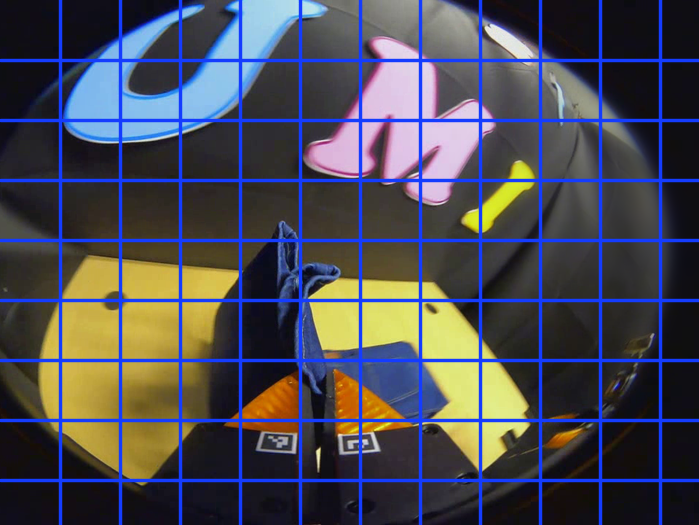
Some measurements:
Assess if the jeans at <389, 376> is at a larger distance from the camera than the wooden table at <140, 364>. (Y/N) Y
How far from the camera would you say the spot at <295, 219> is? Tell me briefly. Looks like 40.4 centimeters.
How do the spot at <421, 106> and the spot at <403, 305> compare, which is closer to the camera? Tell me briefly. the spot at <421, 106>
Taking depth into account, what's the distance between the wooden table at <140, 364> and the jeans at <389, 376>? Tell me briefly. ~45.7 centimeters
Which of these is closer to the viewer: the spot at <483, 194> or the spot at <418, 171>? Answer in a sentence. The closer one is the spot at <418, 171>.
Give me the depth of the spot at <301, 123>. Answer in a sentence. I'd estimate 26.5 centimeters.
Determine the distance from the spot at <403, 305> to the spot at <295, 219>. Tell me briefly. Straight line: 42.4 centimeters.
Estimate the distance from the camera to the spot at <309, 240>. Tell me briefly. Approximately 45.7 centimeters.
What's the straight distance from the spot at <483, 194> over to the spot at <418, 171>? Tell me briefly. Straight line: 24.0 centimeters.
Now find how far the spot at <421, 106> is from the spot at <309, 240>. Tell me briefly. Approximately 35.7 centimeters.
